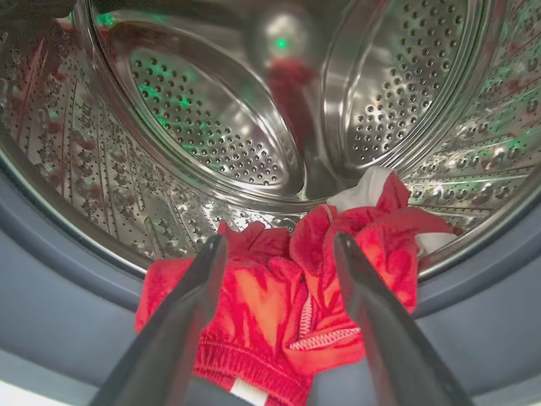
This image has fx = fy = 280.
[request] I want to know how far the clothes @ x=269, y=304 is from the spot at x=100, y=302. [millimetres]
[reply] Roughly 102 millimetres
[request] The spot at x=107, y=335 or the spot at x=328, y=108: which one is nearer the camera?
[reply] The spot at x=107, y=335
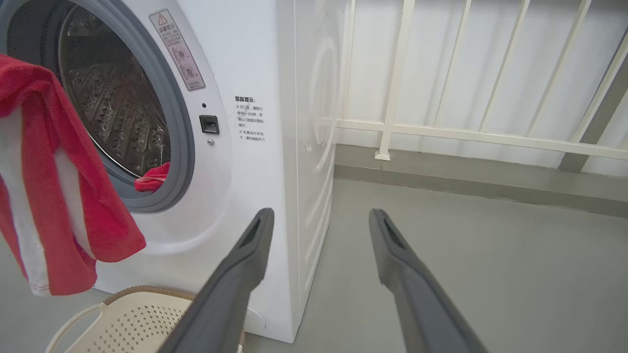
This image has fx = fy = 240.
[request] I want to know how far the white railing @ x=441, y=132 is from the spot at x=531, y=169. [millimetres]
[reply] Roughly 438 millimetres
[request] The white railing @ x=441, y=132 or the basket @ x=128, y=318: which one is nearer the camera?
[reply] The basket
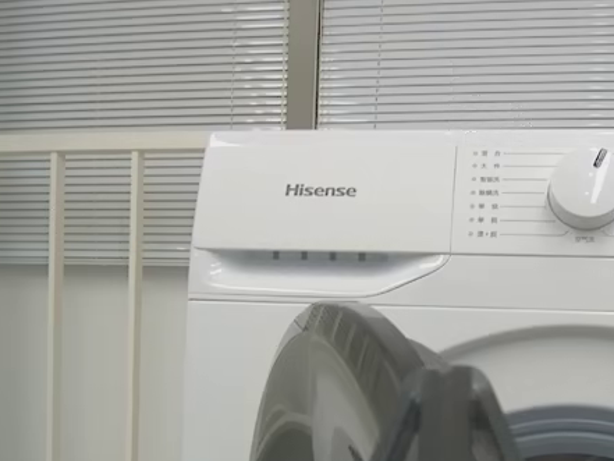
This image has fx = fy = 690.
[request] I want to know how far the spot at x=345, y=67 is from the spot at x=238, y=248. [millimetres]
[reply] Roughly 829 millimetres
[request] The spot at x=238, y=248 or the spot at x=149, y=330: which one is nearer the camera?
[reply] The spot at x=238, y=248
